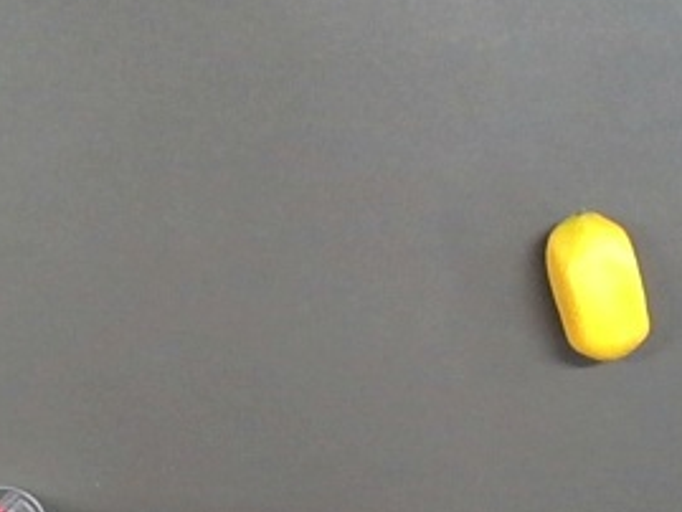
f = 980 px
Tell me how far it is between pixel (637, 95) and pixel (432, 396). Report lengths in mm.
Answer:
Straight line: 206 mm.
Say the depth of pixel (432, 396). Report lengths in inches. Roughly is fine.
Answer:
The camera is 23 in from pixel (432, 396).
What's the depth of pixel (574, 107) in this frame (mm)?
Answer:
563 mm or so.
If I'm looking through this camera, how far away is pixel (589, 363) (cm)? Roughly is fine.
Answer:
The camera is 57 cm from pixel (589, 363).
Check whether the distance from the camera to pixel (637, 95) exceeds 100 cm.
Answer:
No
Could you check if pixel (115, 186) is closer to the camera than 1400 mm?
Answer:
Yes
